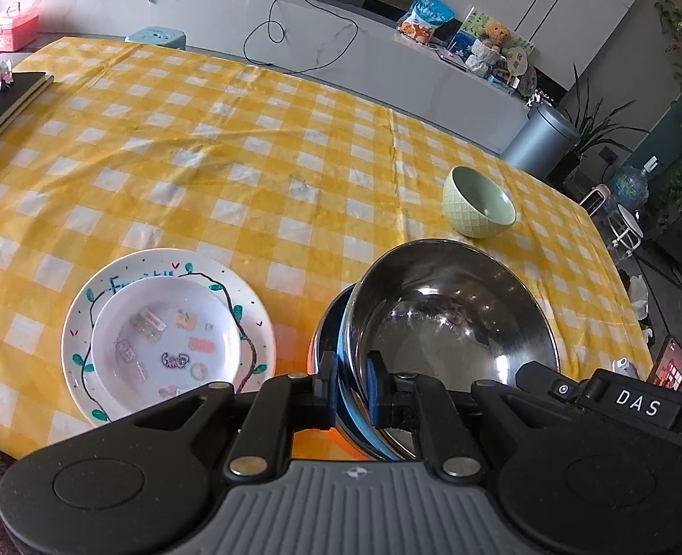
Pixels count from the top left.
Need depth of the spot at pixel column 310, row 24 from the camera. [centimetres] The camera is 116.2 cm from the spot at pixel column 310, row 24.
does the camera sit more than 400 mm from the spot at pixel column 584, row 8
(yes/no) Yes
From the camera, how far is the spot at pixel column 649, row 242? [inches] Roughly 80.9 in.
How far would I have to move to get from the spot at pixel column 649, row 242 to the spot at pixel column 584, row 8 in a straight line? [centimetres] Straight line: 188.1 cm.
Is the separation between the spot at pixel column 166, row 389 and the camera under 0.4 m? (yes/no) Yes
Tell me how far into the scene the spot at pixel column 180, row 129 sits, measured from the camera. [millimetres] Close to 338 mm.
